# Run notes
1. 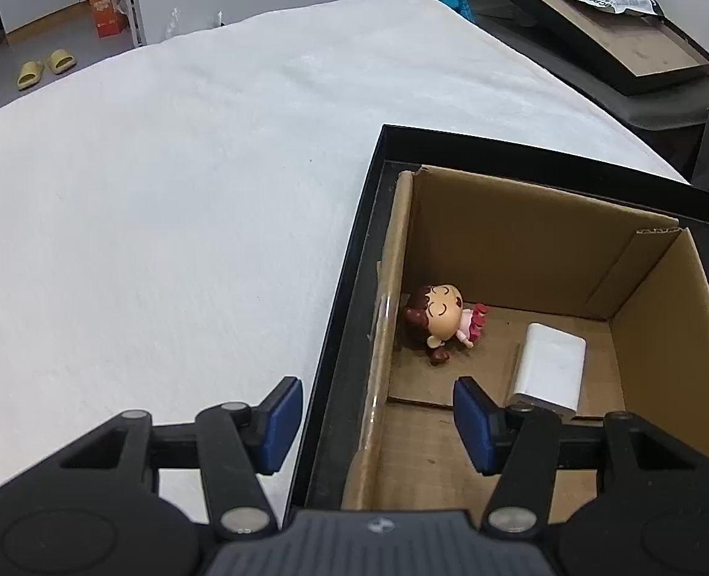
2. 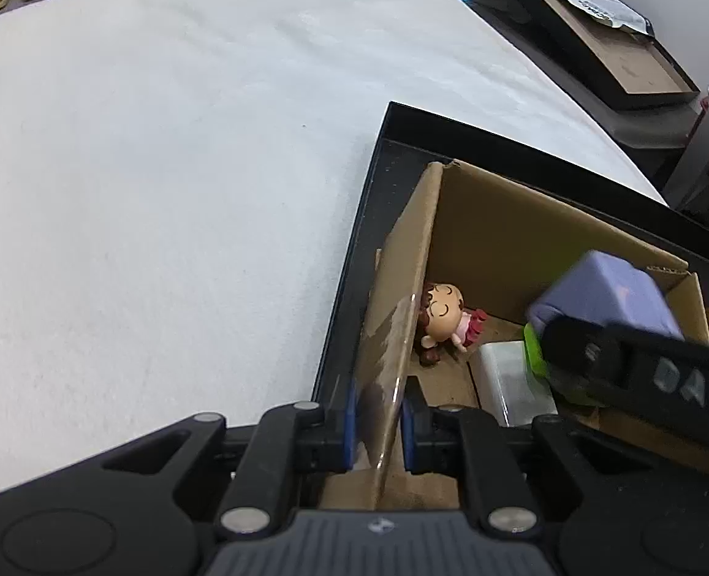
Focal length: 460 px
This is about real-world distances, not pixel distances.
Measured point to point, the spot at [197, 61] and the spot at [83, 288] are twenty-three centimetres apart.
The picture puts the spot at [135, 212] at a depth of twenty-five centimetres.
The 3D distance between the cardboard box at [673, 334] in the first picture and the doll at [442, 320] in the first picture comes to twelve centimetres.
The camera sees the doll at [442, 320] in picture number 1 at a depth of twenty-two centimetres.
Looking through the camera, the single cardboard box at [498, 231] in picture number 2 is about nineteen centimetres away.
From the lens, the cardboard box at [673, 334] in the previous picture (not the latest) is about eighteen centimetres away.
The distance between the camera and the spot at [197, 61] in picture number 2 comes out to thirty-three centimetres.
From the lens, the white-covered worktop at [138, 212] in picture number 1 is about thirty-one centimetres away.
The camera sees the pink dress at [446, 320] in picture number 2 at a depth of twenty-one centimetres.
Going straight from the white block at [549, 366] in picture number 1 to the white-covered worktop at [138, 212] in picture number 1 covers twenty-nine centimetres.
